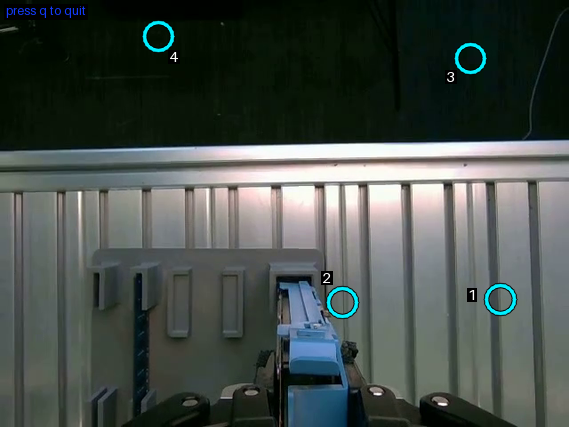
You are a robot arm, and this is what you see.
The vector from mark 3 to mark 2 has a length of 45.8 inches.
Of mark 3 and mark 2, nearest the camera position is mark 2.
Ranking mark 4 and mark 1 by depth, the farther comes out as mark 4.
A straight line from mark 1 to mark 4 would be 46.6 inches long.
